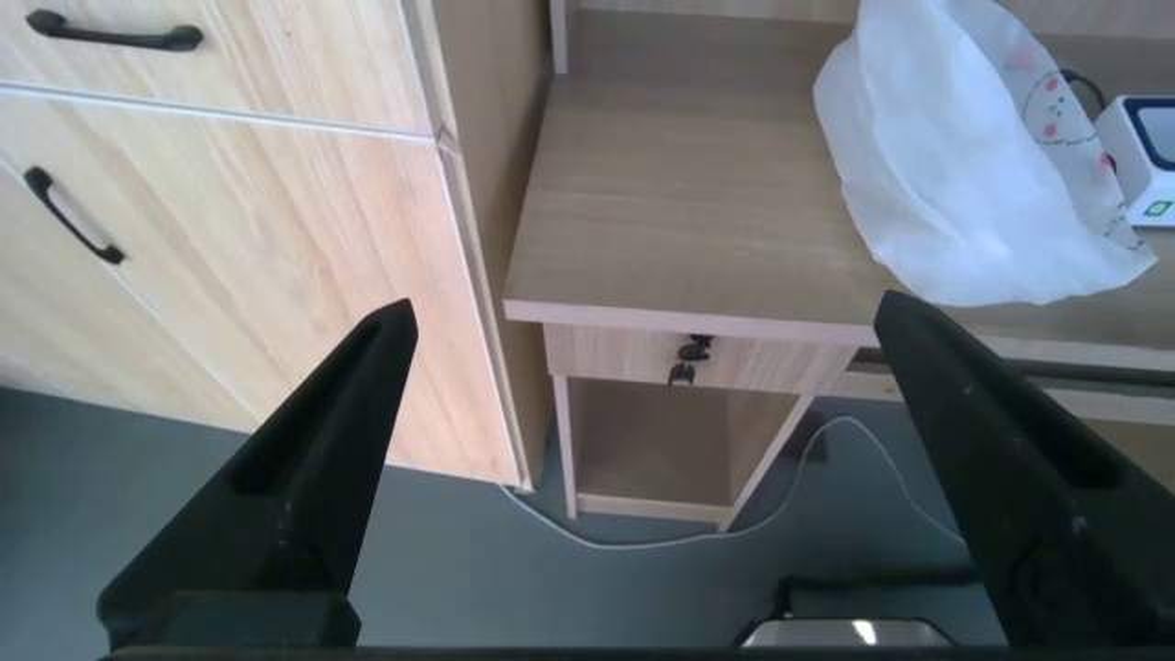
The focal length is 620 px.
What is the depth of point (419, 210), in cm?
50.9
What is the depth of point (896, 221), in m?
0.486
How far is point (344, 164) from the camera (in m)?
0.481
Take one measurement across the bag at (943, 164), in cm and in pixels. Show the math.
True span ≈ 23.4 cm
Edge pixels: (847, 208), (1080, 104)
Span in the image = √((1080 − 847)² + (208 − 104)²) = 255 px
